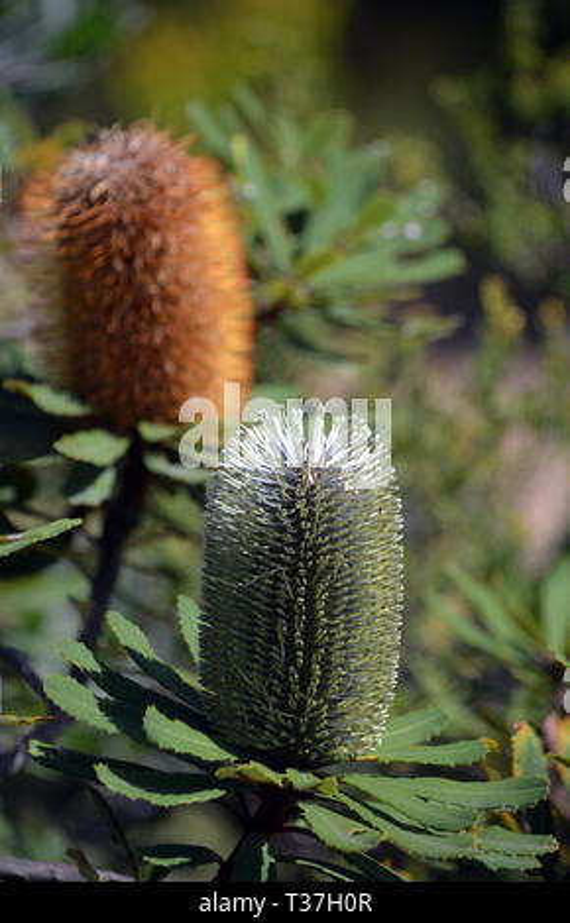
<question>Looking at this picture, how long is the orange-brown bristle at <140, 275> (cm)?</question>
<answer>12.0 cm.</answer>
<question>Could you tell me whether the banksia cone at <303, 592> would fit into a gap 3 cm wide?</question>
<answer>No.</answer>
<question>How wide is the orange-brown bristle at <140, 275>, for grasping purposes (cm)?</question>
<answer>8.3 cm.</answer>
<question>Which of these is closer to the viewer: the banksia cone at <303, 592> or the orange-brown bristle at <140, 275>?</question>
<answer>The banksia cone.</answer>
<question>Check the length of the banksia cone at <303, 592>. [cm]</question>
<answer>11.7 cm.</answer>
